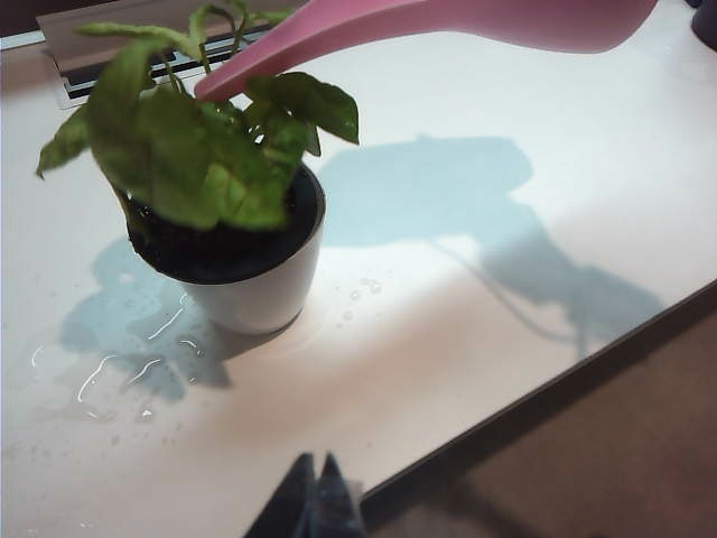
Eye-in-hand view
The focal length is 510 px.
Camera view: the potted plant near (217,195) left or right of the gripper? Answer: left
How far must you still advance to be level with the watering can near (325,27)? Answer: 26.6 centimetres
After going 10 centimetres forward, am I still short of the potted plant near (217,195)? Answer: yep
